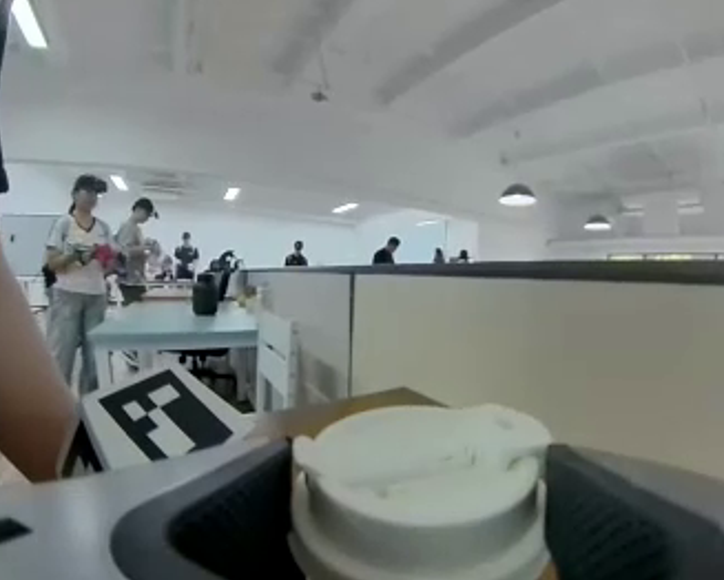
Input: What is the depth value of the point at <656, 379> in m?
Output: I'd say 0.30 metres.
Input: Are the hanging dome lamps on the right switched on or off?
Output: The hanging dome lamps are switched on.
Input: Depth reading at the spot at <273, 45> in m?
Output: About 3.41 metres from the camera.
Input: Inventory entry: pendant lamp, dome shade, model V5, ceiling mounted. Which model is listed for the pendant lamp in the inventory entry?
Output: The pendant lamp is listed as model V5.
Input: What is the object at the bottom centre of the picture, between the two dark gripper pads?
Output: It is a round white lid with a raised flap, apparently on top of a cup or container.
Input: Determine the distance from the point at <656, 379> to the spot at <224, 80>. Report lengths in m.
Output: Close to 5.15 metres.
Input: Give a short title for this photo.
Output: Gripper's view of a busy open workspace
